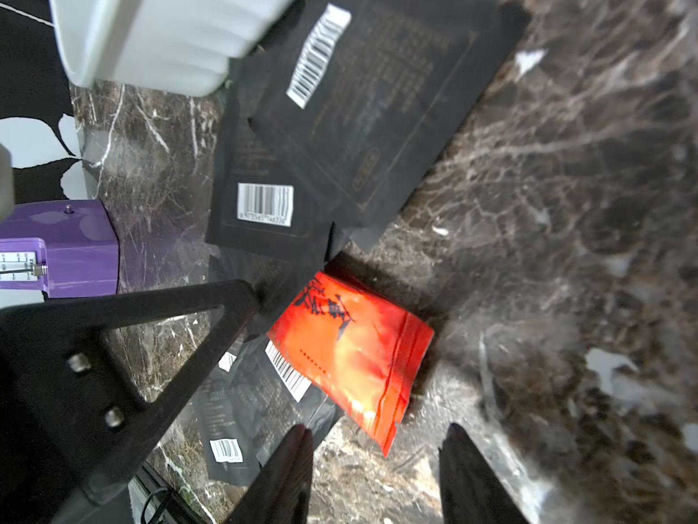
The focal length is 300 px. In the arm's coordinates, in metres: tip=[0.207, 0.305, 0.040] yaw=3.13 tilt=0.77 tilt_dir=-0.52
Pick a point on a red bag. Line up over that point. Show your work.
Red bag: pixel (355, 354)
Where the gripper would land: (407, 406)
Error right in the image ≈ -0.021 m
Error up in the image ≈ 0.015 m
Image right, in the arm's axes = (cos(yaw), sin(yaw)) = (cos(3.13), sin(3.13)) = (-1.000, 0.012)
Image up, in the arm's axes = (-sin(yaw), cos(yaw)) = (-0.012, -1.000)
Move = error right × image right + error up × image up = -0.021 × (-1.000, 0.012) + 0.015 × (-0.012, -1.000) = (0.021, -0.015) m
Goal = tip + move = (0.207, 0.305) + (0.021, -0.015) = (0.228, 0.290) m
Length of the move = √(0.021² + (-0.015)²) = 0.026 m
Already lined up (within 0.02 m)? 0.026 ≥ 0.02, so no
